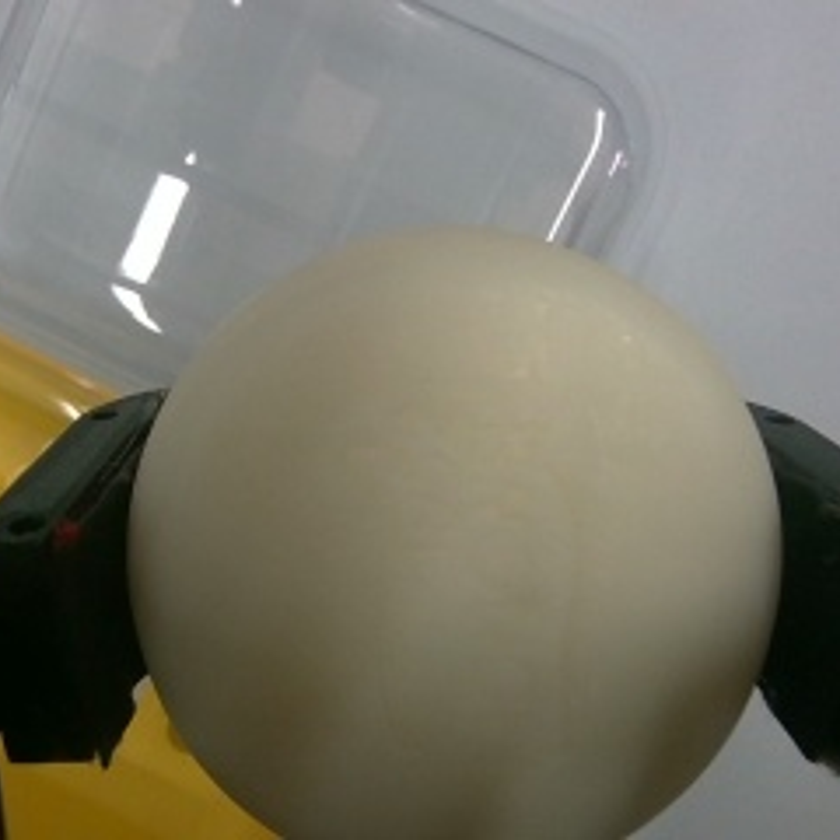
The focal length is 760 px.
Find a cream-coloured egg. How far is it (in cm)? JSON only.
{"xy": [456, 533], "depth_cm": 6.7}
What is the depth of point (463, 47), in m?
0.156
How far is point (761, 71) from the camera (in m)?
0.152
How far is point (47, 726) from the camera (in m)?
0.070
